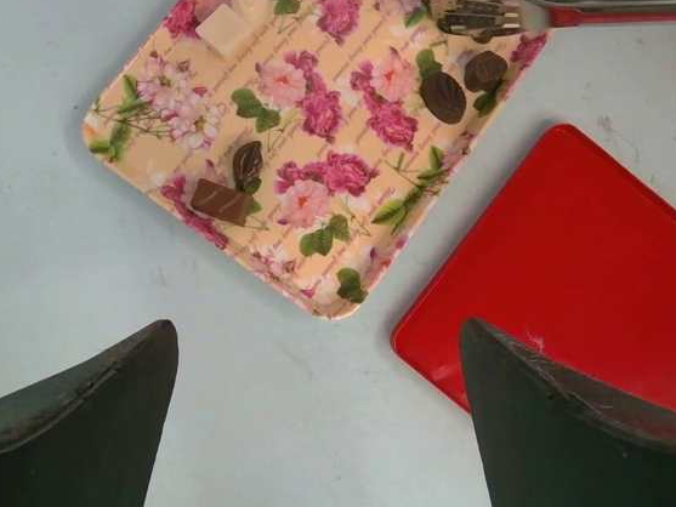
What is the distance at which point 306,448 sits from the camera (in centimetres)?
33.1

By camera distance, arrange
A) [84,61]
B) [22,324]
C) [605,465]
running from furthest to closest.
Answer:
1. [84,61]
2. [22,324]
3. [605,465]

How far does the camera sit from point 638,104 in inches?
15.14

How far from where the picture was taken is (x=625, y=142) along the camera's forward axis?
380 millimetres

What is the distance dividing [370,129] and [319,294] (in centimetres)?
11.7

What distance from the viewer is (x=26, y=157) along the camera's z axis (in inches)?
13.25

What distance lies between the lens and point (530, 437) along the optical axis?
0.325 feet

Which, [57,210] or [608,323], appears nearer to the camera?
[57,210]

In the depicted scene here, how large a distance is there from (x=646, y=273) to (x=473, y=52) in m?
0.196

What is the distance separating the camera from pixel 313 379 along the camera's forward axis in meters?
0.337

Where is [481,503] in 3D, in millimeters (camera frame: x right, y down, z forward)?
(93, 164, 338)

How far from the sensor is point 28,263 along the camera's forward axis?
1.077 feet

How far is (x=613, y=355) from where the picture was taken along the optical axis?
1.168ft

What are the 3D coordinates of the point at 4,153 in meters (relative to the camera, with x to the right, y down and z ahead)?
(-0.219, -0.066, 0.335)

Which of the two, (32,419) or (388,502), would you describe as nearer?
(32,419)

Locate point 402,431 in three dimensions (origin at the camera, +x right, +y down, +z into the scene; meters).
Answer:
(0.042, 0.116, 0.338)

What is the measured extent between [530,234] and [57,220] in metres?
0.315

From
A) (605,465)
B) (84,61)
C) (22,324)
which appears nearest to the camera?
(605,465)

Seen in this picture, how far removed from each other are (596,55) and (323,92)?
204 millimetres

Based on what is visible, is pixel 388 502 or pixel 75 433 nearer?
pixel 75 433

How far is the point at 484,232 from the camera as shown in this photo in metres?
0.358

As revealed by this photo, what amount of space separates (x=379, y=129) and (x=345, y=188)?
4.8 cm

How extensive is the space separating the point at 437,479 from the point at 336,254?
16.1 centimetres
